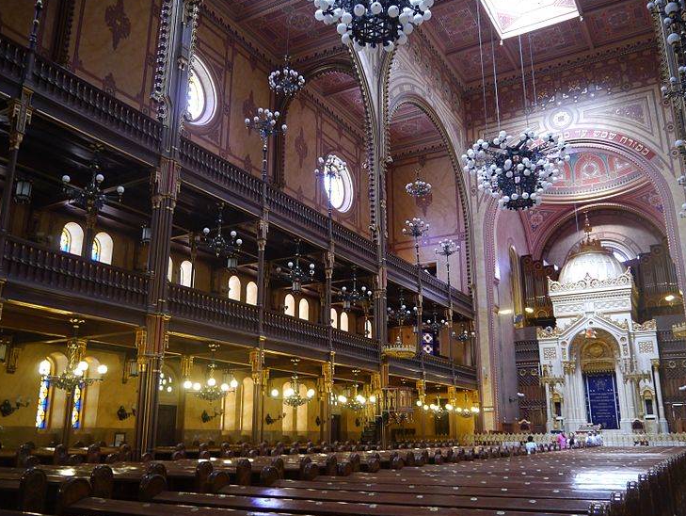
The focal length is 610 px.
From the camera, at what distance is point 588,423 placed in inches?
1178

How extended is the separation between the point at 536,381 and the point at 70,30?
26242 millimetres

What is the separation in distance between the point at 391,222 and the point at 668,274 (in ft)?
49.2

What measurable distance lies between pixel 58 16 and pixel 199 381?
11.7 metres

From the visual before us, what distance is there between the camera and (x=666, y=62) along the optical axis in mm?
17565

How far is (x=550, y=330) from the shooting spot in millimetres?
31533

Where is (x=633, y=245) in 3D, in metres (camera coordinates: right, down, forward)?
(16.69, -0.73, 34.60)

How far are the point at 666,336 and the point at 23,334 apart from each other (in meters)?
27.1

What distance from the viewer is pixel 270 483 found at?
19.6 feet

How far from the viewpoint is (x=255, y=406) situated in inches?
629

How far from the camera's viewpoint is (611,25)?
26.4m

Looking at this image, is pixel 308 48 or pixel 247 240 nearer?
pixel 247 240

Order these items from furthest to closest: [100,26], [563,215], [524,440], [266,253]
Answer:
1. [563,215]
2. [524,440]
3. [266,253]
4. [100,26]

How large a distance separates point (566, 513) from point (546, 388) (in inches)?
1139

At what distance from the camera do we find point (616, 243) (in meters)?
35.1

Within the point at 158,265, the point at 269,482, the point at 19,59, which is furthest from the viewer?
the point at 158,265

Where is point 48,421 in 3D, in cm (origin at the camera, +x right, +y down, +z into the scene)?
(-762, 422, 1579)

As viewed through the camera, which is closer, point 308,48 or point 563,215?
point 308,48

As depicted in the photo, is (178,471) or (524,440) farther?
(524,440)

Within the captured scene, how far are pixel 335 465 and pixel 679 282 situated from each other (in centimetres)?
2282

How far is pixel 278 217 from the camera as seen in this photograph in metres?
17.6

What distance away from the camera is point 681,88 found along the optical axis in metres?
12.2

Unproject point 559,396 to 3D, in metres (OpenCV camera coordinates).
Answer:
(10.88, 6.98, 30.38)
